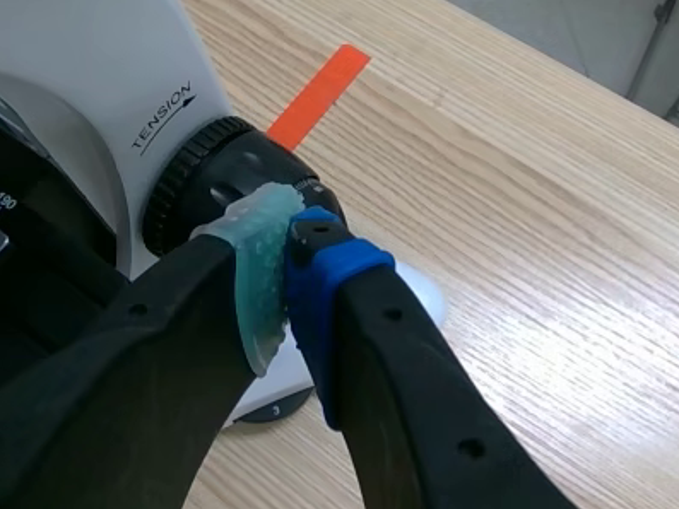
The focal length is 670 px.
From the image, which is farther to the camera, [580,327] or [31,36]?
[580,327]

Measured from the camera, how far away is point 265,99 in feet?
1.28

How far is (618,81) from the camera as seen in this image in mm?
1266

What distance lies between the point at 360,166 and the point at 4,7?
264 mm

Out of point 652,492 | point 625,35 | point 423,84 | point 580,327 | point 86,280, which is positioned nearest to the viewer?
point 86,280

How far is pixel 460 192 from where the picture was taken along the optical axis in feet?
1.22

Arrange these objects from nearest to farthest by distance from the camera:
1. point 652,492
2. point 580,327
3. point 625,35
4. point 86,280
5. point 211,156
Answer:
1. point 86,280
2. point 211,156
3. point 652,492
4. point 580,327
5. point 625,35

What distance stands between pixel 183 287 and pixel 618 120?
35.8cm

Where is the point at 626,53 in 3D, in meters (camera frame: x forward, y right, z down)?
(1.289, 0.569, -0.398)

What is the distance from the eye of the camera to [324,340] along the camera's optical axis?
10.7 centimetres

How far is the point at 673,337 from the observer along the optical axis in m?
0.34

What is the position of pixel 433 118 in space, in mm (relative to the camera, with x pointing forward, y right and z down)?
(389, 55, -80)

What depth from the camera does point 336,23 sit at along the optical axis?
1.345ft

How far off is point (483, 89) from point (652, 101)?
101.1 cm

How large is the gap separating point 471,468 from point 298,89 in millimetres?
350

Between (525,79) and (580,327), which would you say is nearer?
(580,327)

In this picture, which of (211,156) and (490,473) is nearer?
(490,473)

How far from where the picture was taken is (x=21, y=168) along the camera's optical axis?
17.6 centimetres

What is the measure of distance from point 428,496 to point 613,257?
1.076 ft

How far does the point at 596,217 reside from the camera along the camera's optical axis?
1.206 feet

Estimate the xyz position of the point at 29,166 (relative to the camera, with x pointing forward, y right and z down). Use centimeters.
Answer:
(17.7, -8.2, -2.4)

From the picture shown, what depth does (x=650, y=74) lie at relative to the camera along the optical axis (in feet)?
4.16
